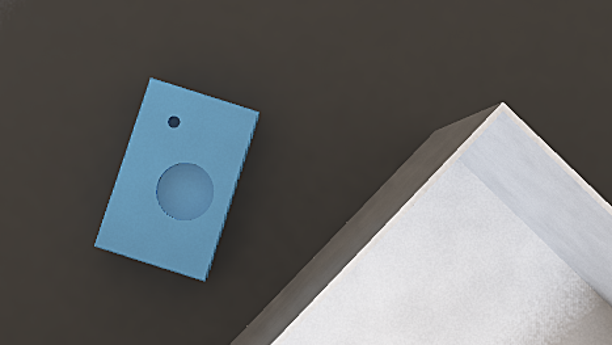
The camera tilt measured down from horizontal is 87 degrees.
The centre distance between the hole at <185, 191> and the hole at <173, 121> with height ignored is 25 mm.
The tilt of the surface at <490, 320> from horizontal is 0 degrees.
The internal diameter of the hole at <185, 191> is 21 mm.
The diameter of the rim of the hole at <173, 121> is 4 mm.
